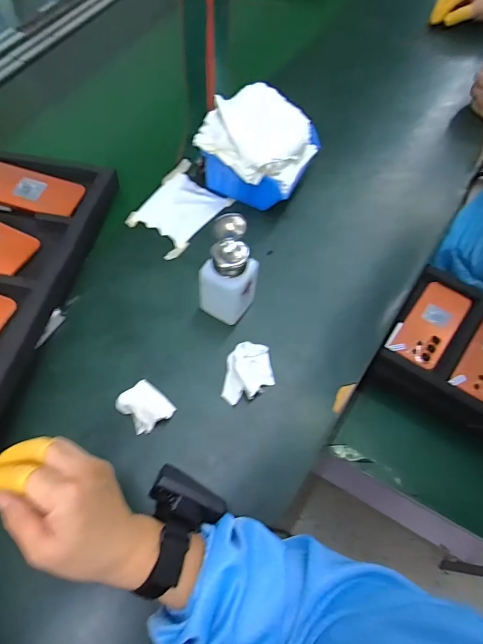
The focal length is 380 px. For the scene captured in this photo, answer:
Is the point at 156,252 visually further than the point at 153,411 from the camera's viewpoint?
Yes

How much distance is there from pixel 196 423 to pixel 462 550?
2.989 ft

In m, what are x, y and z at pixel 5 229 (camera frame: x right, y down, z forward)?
(-0.310, -0.116, 0.494)

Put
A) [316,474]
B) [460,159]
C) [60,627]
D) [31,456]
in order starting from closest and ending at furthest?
1. [31,456]
2. [60,627]
3. [460,159]
4. [316,474]

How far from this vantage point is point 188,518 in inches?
12.35

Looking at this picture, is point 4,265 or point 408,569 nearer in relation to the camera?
point 4,265

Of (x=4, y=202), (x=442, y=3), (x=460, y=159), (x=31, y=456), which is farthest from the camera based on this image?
(x=442, y=3)

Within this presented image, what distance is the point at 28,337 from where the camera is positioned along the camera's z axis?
0.403m

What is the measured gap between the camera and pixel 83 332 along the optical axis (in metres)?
0.471

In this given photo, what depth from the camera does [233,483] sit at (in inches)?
15.48

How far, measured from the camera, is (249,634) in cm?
26.9

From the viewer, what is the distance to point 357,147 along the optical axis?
0.670 m

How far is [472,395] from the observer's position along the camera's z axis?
644 millimetres

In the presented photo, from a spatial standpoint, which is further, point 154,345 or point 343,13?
point 343,13

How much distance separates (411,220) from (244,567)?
1.684 ft

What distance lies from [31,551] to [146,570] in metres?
0.087

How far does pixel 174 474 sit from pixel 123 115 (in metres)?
0.668

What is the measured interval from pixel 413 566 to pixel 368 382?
73.6cm

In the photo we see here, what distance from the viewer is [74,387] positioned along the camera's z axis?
43.1 centimetres

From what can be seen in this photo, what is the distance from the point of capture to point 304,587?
0.971 ft

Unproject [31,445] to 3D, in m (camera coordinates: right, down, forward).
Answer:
(-0.169, 0.100, 0.283)

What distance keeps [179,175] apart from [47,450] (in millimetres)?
458

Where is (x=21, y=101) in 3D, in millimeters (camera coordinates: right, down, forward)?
(-391, -381, 703)
